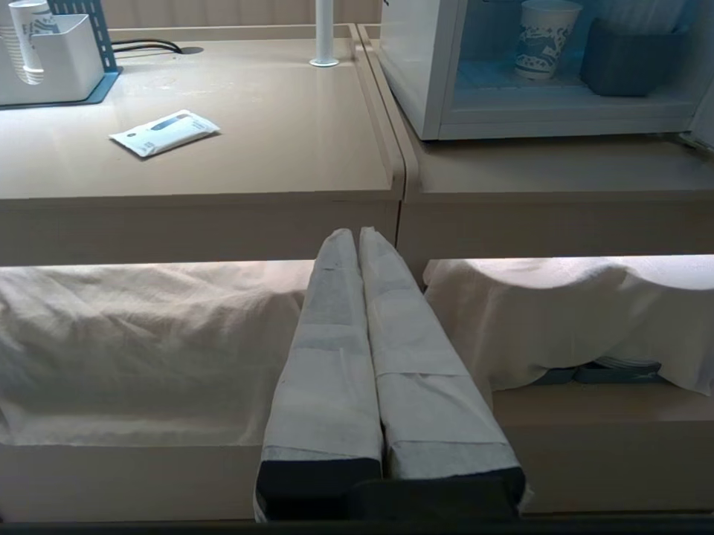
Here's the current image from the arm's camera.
Which is the far one, the spot at <184, 224> or the spot at <29, 375>?
the spot at <29, 375>
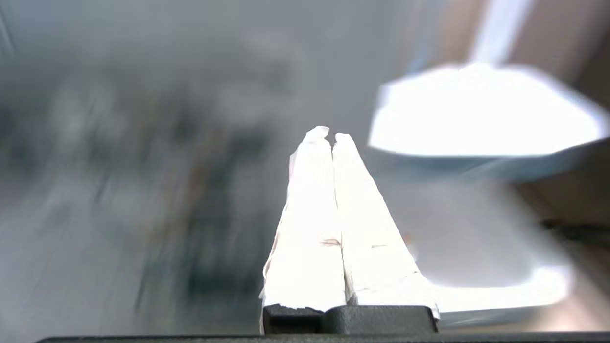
Which is the far one, the spot at <426, 214> or the spot at <420, 146>?
the spot at <426, 214>
